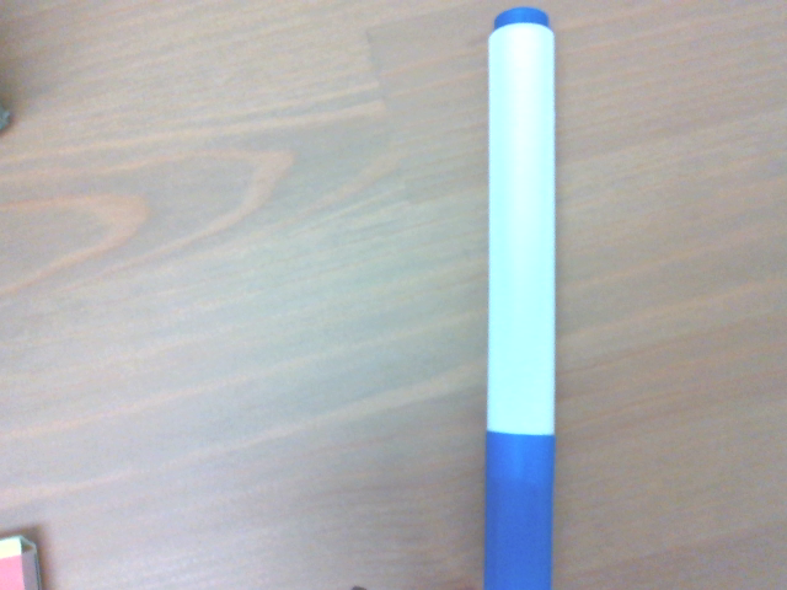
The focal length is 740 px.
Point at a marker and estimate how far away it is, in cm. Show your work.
Position in the image: (522, 232)
Edges: (489, 298), (555, 299)
Span in the image = sqrt((555 - 489)^2 + (299 - 298)^2) = 66 px
Actual span ≈ 1.4 cm
Distance from the camera = focal length * actual span / span in the image = 740 * 1.4 / 66 = 15.7 cm
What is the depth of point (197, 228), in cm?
17.6
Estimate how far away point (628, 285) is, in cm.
17.0
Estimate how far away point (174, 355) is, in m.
0.17
